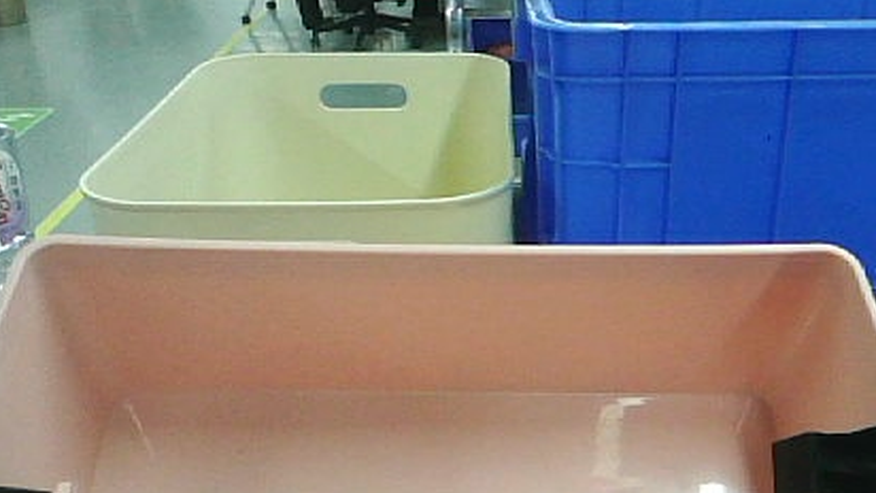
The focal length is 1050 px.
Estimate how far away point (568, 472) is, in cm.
46.0
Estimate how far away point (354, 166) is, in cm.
93.2
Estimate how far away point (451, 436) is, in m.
0.467
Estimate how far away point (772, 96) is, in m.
0.588
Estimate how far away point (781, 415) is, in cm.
47.6
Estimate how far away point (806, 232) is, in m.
0.624
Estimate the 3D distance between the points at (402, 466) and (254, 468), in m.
0.064
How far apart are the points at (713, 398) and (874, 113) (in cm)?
22.2
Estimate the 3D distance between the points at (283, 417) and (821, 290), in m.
0.238
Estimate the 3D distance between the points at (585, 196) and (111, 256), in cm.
29.3
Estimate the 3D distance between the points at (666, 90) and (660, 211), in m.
0.071
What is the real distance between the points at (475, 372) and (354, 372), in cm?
5.4
